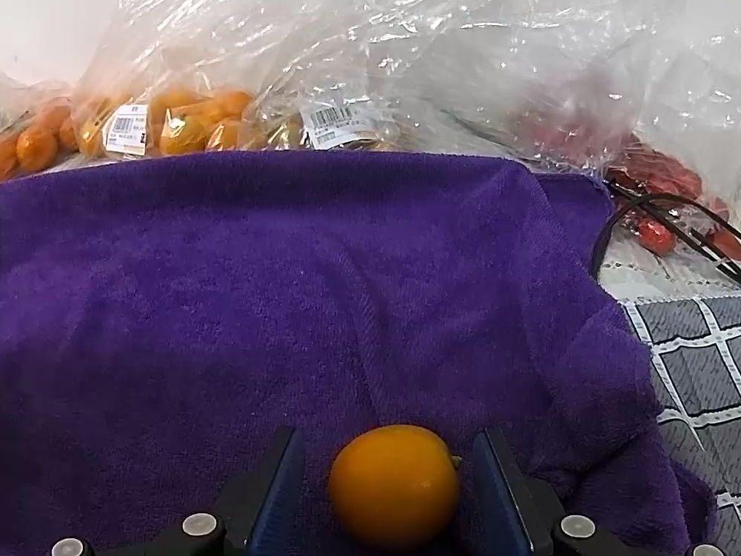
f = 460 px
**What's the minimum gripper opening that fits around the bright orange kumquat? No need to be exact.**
Maybe 3 cm.

